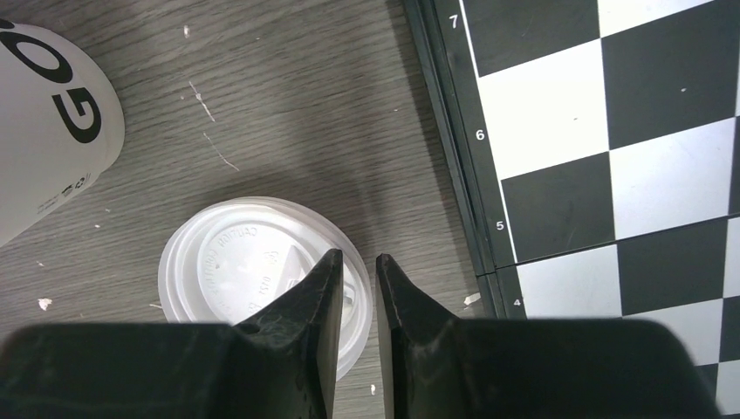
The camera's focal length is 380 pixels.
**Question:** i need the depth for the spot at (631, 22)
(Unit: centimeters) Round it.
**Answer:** Looks like 11 centimeters.

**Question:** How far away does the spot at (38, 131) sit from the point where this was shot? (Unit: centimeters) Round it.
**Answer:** The spot at (38, 131) sits about 11 centimeters away.

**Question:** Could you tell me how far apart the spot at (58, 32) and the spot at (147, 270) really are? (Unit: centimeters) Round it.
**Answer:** Roughly 11 centimeters.

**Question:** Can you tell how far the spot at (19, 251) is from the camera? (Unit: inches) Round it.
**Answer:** About 7 inches.

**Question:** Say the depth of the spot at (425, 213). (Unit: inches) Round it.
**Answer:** Depth: 6 inches.

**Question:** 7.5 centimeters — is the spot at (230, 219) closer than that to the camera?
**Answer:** No

